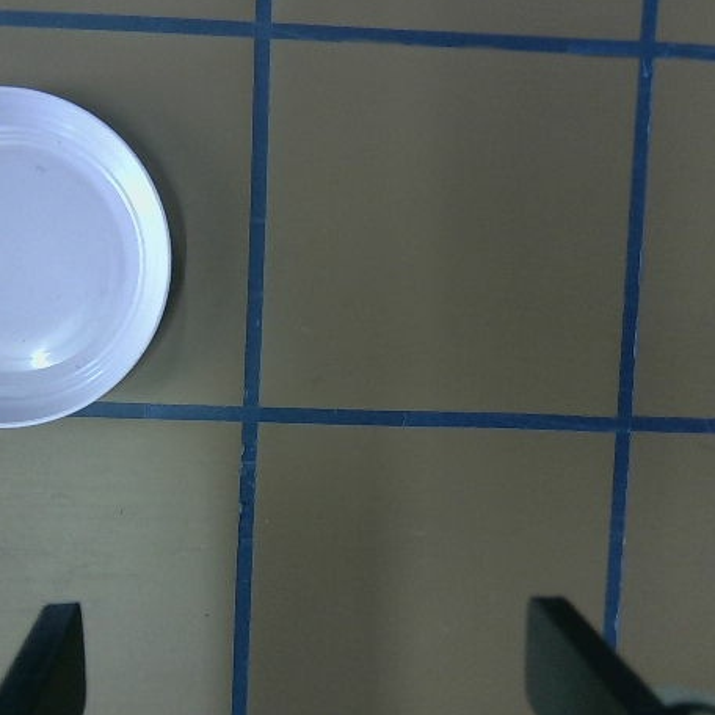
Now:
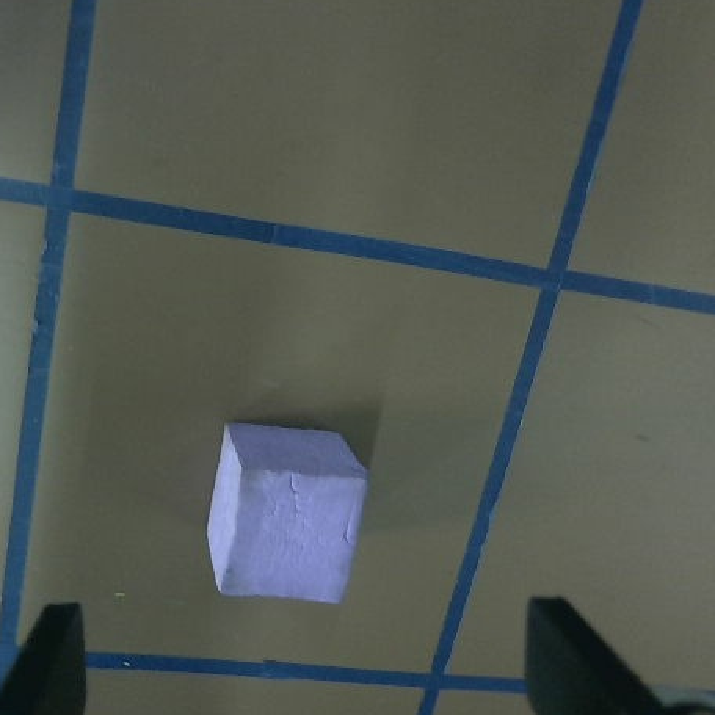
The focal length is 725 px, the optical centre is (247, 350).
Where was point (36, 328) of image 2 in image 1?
[242, 509]
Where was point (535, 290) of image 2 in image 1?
[611, 435]
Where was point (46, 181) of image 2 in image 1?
[240, 403]
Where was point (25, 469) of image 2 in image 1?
[240, 620]
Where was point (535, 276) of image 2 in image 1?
[608, 424]
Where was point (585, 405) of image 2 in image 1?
[674, 520]
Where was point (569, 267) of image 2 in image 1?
[634, 413]
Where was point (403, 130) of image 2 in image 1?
[486, 334]
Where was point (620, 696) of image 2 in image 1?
on the gripper
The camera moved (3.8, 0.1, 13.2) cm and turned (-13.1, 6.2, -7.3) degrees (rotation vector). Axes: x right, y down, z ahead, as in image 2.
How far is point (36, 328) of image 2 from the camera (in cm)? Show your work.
Same point in image 1: (242, 509)
Lens distortion: small
Without the rotation = (242, 509) rotated by (13.1, -6.2, 7.3) degrees = (155, 335)
Disparity in x = 155 − 36 = 119 px
Pixels from centre = 155 − 247 = -92 px
Depth = (focal length × move right − pixels from centre × move ahead) / disparity = (725 × 3.8 − (-92) × 13.2) / 119 = (2755 − (-1214.4)) / 119 = 3969.4 / 119 = 33.4 cm
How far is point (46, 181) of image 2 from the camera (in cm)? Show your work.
Same point in image 1: (240, 403)
Lens distortion: small
Without the rotation = (240, 403) rotated by (13.1, -6.2, 7.3) degrees = (164, 230)
Disparity in x = 164 − 46 = 118 px
Pixels from centre = 164 − 247 = -83 px
Depth = (focal length × move right − pixels from centre × move ahead) / disparity = (725 × 3.8 − (-83) × 13.2) / 118 = (2755 − (-1095.6)) / 118 = 3850.6 / 118 = 32.6 cm
